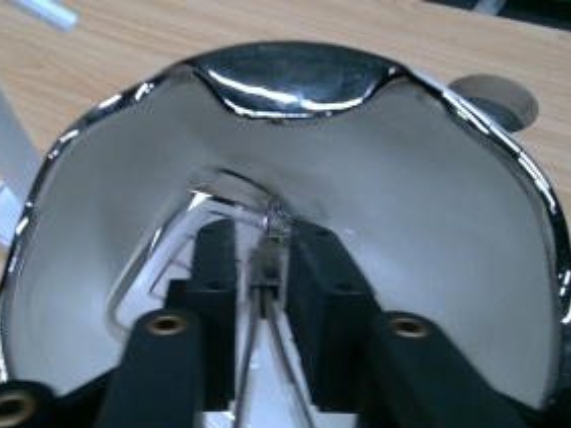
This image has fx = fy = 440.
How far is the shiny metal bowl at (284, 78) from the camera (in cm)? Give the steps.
Physical size ≈ 12.6 cm
Opposite edges: (24, 214), (566, 228)
Size in pixels = sqrt((566 - 24)^2 + (228 - 214)^2) = 542 px
Depth = focal length * physical size / size in pixels = 440 * 12.6 / 542 = 10.2 cm
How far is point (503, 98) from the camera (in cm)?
25.7
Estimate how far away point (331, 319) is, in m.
0.075
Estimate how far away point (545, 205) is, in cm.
9.1
